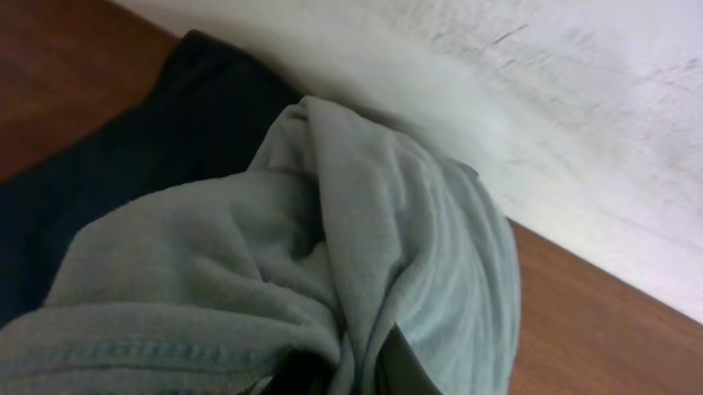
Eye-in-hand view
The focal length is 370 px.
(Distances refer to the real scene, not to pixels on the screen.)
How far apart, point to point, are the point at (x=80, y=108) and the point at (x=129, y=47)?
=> It's about 5.9 cm.
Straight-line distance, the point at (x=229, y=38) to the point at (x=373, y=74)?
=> 11.0 cm
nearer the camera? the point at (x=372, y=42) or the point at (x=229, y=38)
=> The nearer one is the point at (x=372, y=42).
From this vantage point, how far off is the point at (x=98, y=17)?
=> Somewhere near 27.1 cm.
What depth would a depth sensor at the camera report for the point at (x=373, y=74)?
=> Roughly 23.7 cm from the viewpoint.
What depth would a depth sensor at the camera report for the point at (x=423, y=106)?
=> Roughly 24.5 cm.
